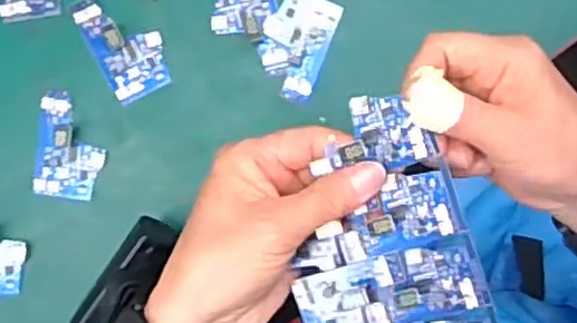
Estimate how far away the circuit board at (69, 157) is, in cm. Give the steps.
Edge pixels: (65, 91), (55, 197)
Real size ~ 6.0 cm
Size in the image = sqrt((65 - 55)**2 + (197 - 91)**2) = 106 px
Focal length ~ 720 px
Depth = focal length * real size / size in the image = 720 * 6.0 / 106 = 40.8 cm
